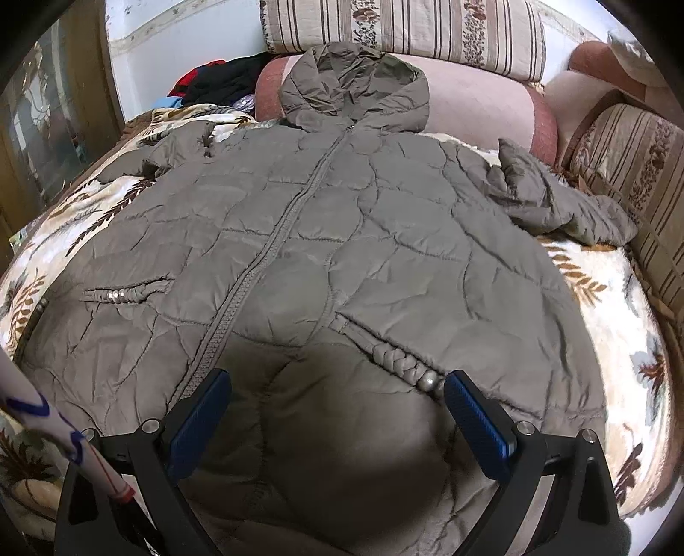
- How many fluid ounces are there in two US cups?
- There are 16 US fluid ounces in two US cups.
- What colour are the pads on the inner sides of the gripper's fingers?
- The pads are dark blue.
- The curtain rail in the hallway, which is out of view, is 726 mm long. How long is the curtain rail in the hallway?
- The curtain rail in the hallway is 726 mm long.
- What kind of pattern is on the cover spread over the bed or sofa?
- Leaves on a pale background
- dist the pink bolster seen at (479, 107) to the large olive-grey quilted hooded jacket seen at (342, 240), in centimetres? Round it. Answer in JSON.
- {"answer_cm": 55}
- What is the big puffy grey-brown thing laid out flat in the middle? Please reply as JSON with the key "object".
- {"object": "jacket"}
